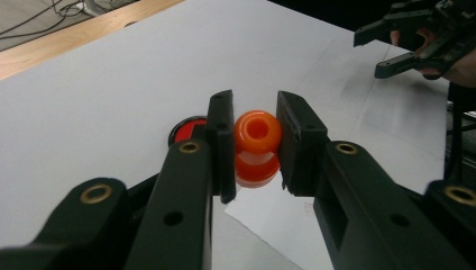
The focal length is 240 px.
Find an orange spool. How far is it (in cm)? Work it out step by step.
Pixel: (256, 126)
Edge pixels: (258, 110), (258, 186)
Size in pixels = 186 - 110 = 76 px
Real size ≈ 3.4 cm
Distance from the camera = focal length × real size / size in pixels = 240 × 3.4 / 76 = 10.7 cm
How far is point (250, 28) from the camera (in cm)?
44.7
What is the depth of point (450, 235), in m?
0.06
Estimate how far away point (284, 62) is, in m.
0.39
